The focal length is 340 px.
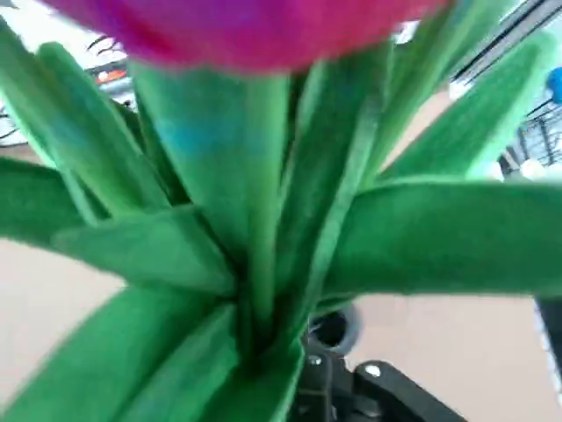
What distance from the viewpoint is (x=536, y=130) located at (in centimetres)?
161.3

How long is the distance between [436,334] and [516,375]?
186 millimetres

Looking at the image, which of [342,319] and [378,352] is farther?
[378,352]

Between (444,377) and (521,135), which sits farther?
(521,135)

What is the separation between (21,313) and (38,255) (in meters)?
0.105

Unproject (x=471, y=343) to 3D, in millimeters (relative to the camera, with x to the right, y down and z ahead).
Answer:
(382, 262, 687)

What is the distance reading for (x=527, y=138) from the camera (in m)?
1.615

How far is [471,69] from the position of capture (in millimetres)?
698

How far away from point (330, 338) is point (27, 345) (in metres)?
0.538

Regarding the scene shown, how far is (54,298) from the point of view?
2.017 ft

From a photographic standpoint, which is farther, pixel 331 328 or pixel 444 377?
pixel 444 377

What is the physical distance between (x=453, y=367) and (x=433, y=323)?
0.092 meters

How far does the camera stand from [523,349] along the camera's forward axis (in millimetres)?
696

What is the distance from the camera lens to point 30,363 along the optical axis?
595mm

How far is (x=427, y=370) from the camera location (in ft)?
2.198

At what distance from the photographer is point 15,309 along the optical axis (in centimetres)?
60.5

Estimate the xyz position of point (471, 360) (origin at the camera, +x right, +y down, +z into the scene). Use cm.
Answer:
(37.9, 29.4, 68.2)

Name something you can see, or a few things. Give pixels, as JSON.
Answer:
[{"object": "red tulip", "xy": [254, 26]}]
